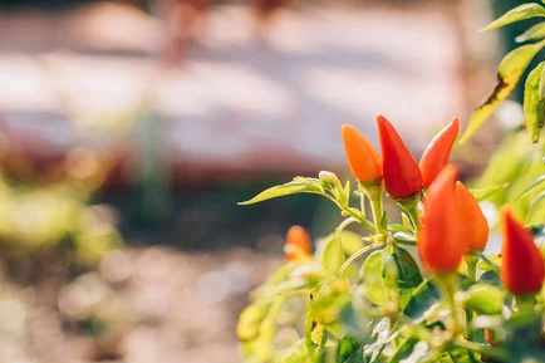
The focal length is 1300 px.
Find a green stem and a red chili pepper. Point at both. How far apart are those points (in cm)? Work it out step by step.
Green stem: pixel (450, 299), depth ≈ 39.2 cm
Red chili pepper: pixel (442, 226), depth ≈ 38.5 cm
Difference in the image plane ≈ 2.2 cm
Depth difference = 39.2 − 38.5 = 0.7 cm
Distance = √(difference in the image plane² + depth difference²) = √(2.2² + 0.7²) = 2.3 cm
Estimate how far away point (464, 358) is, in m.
0.43
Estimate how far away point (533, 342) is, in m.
0.38
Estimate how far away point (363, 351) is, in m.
0.43
